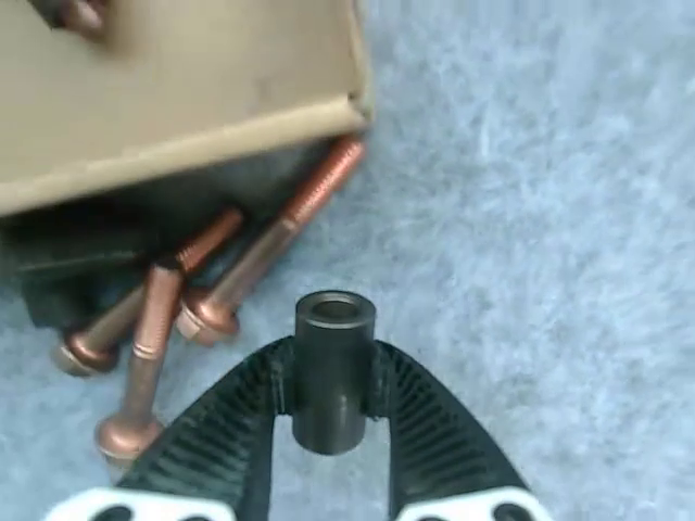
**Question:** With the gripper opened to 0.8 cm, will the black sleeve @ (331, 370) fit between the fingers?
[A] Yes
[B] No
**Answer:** B

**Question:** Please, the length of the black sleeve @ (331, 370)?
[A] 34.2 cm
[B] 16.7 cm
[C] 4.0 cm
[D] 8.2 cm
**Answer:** C

